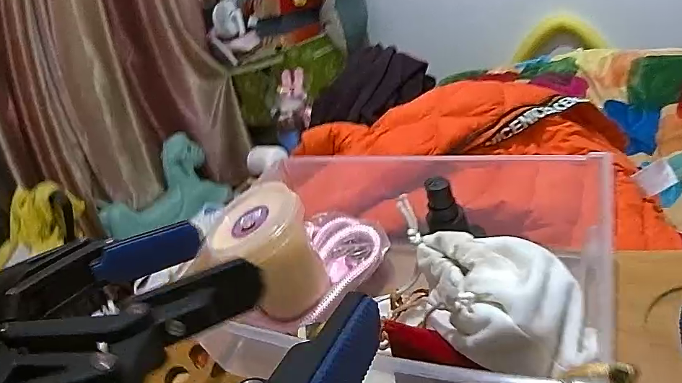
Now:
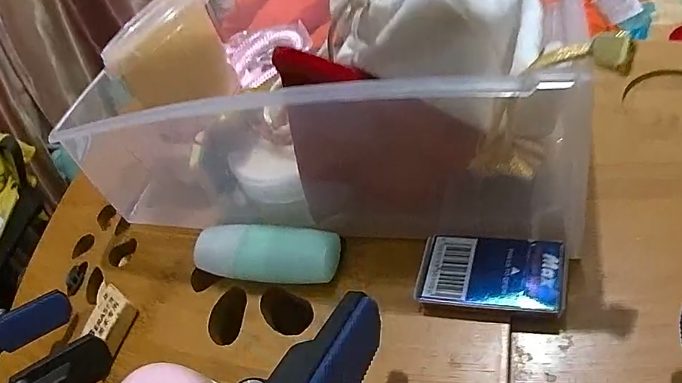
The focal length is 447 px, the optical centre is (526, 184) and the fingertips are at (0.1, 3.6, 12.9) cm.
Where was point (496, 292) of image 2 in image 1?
out of view
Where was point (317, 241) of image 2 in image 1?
out of view
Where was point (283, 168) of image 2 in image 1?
[383, 382]
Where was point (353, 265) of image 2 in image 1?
out of view
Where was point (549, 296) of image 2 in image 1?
out of view
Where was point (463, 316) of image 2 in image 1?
out of view
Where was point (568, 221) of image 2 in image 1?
out of view
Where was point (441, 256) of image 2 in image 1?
out of view
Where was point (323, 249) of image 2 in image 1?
out of view
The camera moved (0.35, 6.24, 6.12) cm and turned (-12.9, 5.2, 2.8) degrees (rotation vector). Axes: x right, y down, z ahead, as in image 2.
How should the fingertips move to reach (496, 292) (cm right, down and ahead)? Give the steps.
In image 1: out of view, so can't triangulate
Estimated depth ≈ 14.1 cm
Right of the camera = (x - centre x) * depth / focal length = (496 - 526) * 14.1 / 447 = -0.9 cm
Down from the camera = (y - centre y) * depth / focal length = (292 - 184) * 14.1 / 447 = 3.4 cm
From the fingertips = (right, down, depth) - fingertips = (-0.9, 3.4, 14.1) - (0.1, 3.6, 12.9) = (-1.0, -0.2, 1.2) cm
If I closed now, would that point be between the fingertips? maybe
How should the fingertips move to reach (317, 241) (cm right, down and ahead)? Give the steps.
In image 1: out of view, so can't triangulate
Estimated depth ≈ 15.1 cm
Right of the camera ≈ -7.7 cm
Down from the camera ≈ 2.1 cm
From the fingertips = (right, down, depth) - fingertips = (-7.7, 2.1, 15.1) - (0.1, 3.6, 12.9) = (-7.8, -1.5, 2.2) cm
If I closed now, would that point be between the fingertips? no
